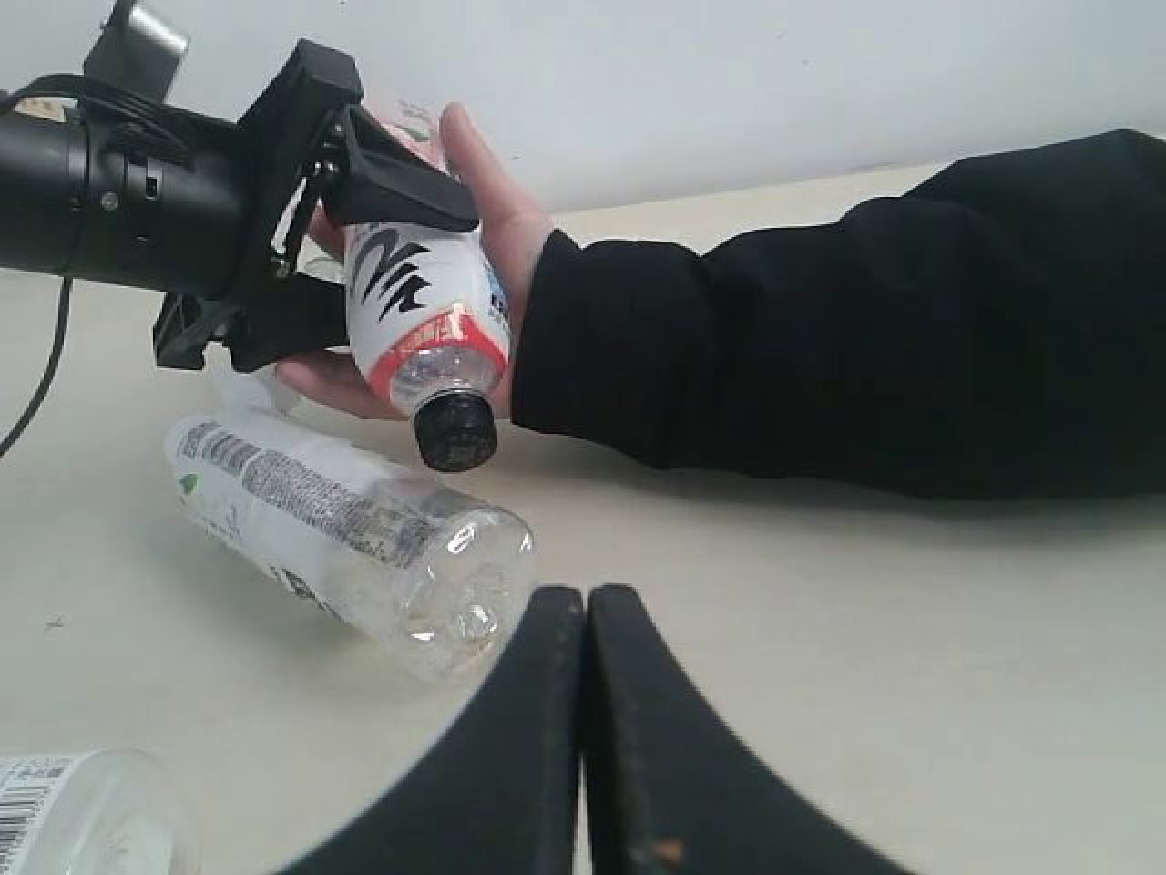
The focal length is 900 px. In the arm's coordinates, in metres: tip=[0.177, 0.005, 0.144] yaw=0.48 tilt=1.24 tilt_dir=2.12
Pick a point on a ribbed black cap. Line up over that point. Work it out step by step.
Ribbed black cap: pixel (452, 432)
Where the gripper would land: below the image
Error right in the image ≈ -0.052 m
Error up in the image ≈ 0.136 m
Image right, in the arm's axes = (cos(yaw), sin(yaw)) = (cos(0.48), sin(0.48)) = (0.887, 0.462)
Image up, in the arm's axes = (-sin(yaw), cos(yaw)) = (-0.462, 0.887)
Move = error right × image right + error up × image up = -0.052 × (0.887, 0.462) + 0.136 × (-0.462, 0.887) = (-0.109, 0.097) m
New position = tip + move = (0.177, 0.005) + (-0.109, 0.097) = (0.068, 0.102) m
Length of the move = √((-0.109)² + 0.097²) = 0.146 m
Lined up to begin with (within 0.02 m)? 0.146 ≥ 0.02, so no
